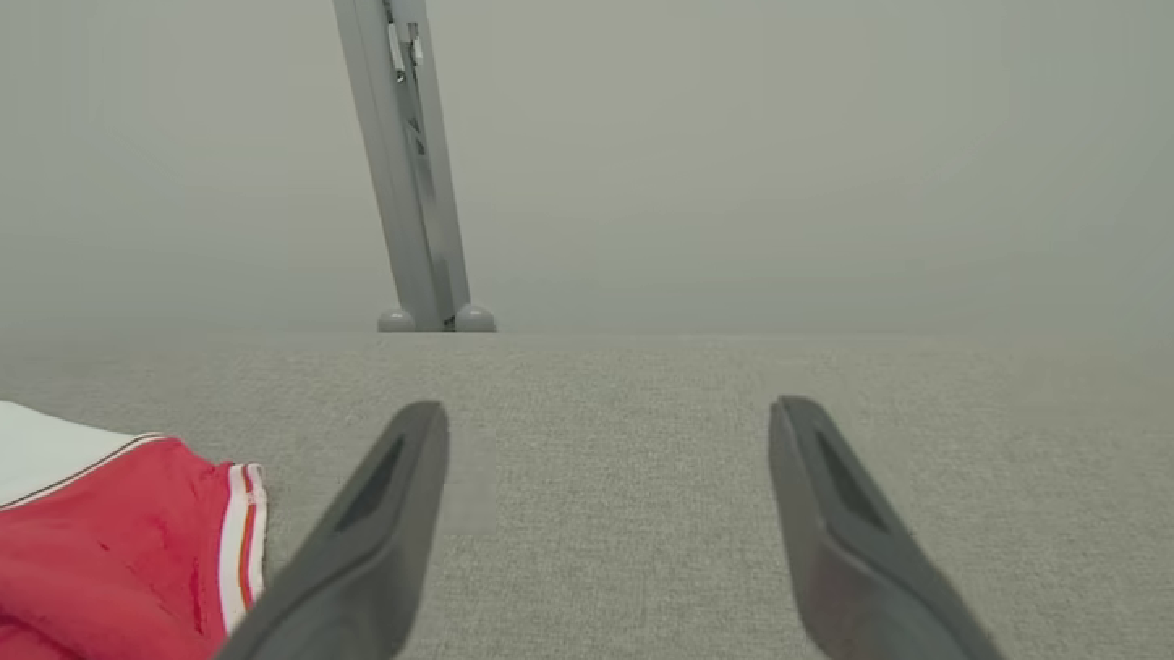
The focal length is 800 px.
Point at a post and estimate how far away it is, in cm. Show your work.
Position in the image: (373, 33)
Endpoints: (338, 26), (426, 11)
Span in pixels = √((426 − 338)² + (26 − 11)²) = 89 px
True span ≈ 7.4 cm
Depth = focal length × true span / span in pixels = 800 × 7.4 / 89 = 66.5 cm
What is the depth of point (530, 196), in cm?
72.2
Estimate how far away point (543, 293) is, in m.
0.77
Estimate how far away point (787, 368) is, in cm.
42.8
